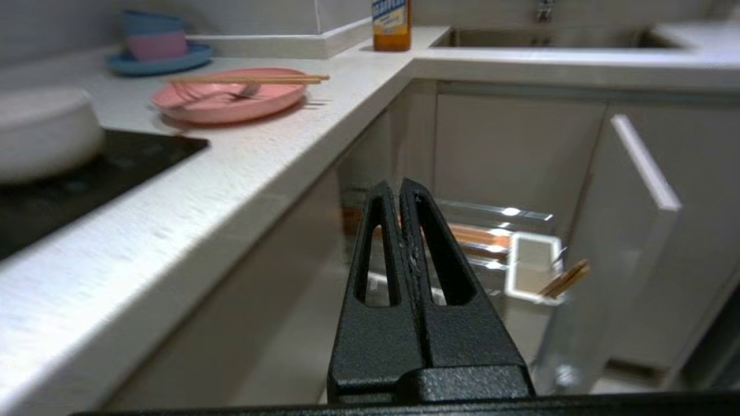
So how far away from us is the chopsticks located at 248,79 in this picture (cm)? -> Approx. 49.2cm.
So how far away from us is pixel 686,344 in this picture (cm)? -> Approx. 88.6cm.
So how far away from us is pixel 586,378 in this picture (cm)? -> Approx. 56.7cm.
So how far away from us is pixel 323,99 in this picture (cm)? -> Approx. 50.9cm.
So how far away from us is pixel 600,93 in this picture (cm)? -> Approx. 66.5cm.
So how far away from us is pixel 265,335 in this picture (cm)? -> Approx. 39.6cm.
